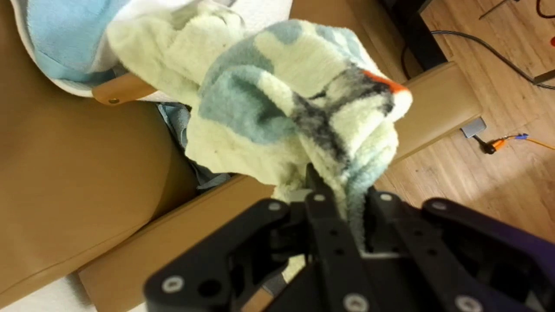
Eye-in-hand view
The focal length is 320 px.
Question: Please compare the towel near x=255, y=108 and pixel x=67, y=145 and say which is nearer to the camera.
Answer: The towel near x=255, y=108 and pixel x=67, y=145 differ in depth, and the closer of them is the towel near x=255, y=108.

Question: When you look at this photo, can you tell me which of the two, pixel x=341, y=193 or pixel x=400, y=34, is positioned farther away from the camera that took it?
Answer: Ranking pixel x=341, y=193 and pixel x=400, y=34 by depth, the farther comes out as pixel x=400, y=34.

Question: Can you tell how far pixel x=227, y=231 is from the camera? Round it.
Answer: Looking through the camera, pixel x=227, y=231 is about 11 centimeters away.

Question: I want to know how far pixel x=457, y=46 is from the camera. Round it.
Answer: The depth of pixel x=457, y=46 is 120 centimeters.

